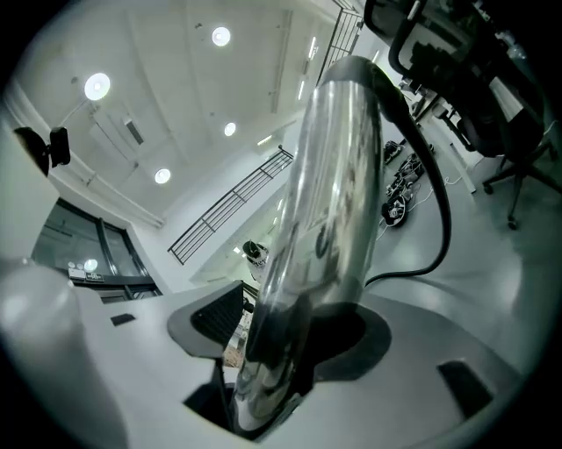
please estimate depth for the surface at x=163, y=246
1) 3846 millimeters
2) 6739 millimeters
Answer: 1
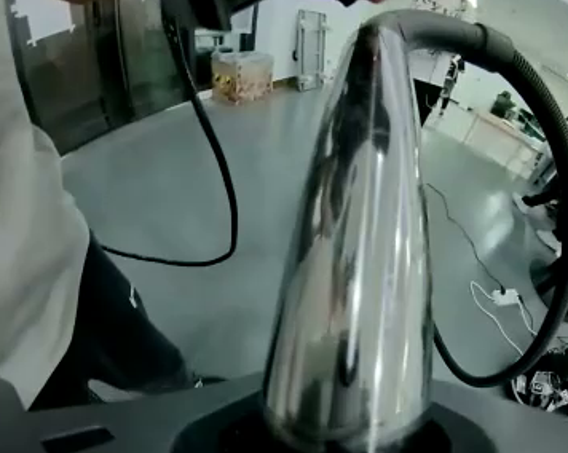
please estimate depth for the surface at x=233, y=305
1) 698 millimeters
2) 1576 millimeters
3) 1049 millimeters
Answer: 3
